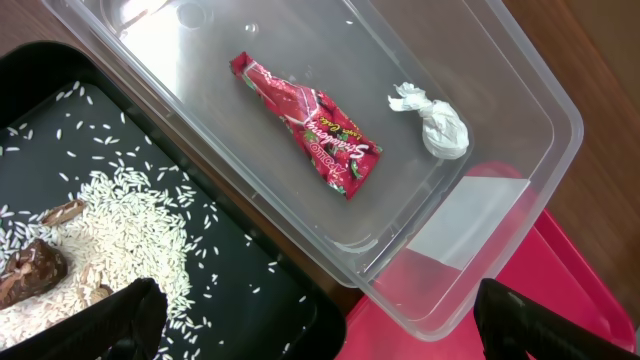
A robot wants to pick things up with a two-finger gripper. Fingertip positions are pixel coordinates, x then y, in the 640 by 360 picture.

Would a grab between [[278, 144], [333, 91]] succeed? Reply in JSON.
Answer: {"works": true}

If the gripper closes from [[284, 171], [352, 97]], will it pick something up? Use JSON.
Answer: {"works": true}

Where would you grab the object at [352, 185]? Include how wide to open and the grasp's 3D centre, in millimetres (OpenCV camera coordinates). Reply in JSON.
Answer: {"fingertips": [[280, 149], [331, 89]], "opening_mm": 66, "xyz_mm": [-11, -50, 260]}

